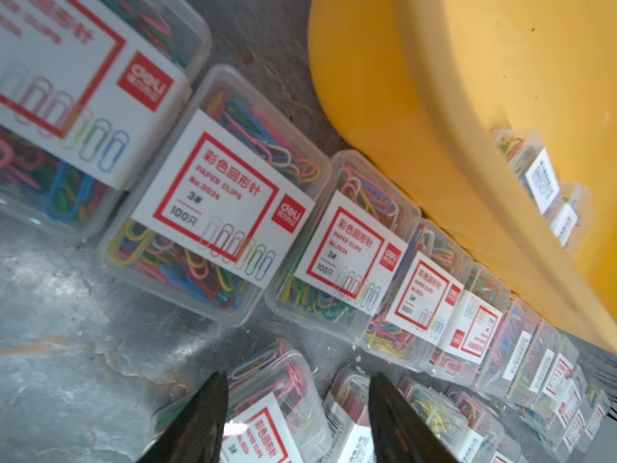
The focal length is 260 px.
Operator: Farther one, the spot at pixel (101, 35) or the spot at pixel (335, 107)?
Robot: spot at pixel (335, 107)
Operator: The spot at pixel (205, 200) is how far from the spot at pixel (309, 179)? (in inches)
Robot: 1.4
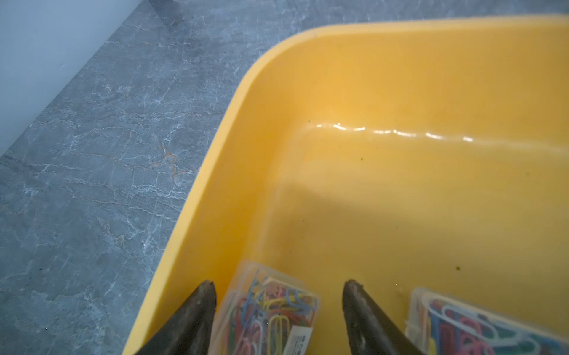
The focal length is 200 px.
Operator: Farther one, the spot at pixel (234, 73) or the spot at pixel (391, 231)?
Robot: spot at pixel (234, 73)
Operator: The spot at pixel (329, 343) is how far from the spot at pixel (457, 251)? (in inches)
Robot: 3.6
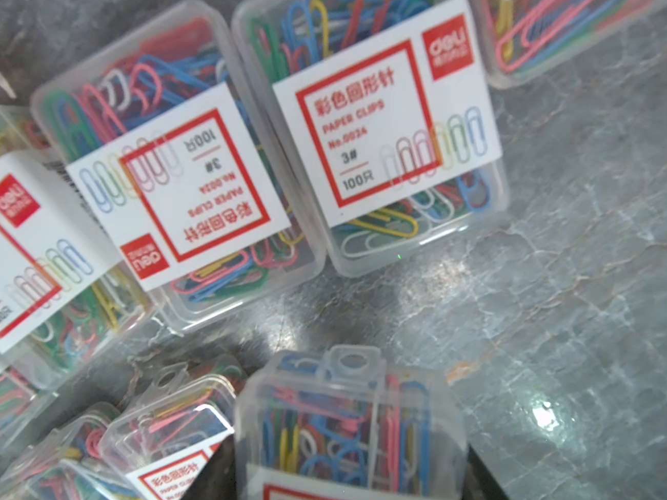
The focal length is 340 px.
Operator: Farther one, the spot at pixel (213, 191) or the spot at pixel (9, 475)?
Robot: spot at pixel (9, 475)
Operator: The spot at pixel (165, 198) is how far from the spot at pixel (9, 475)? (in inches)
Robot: 5.5
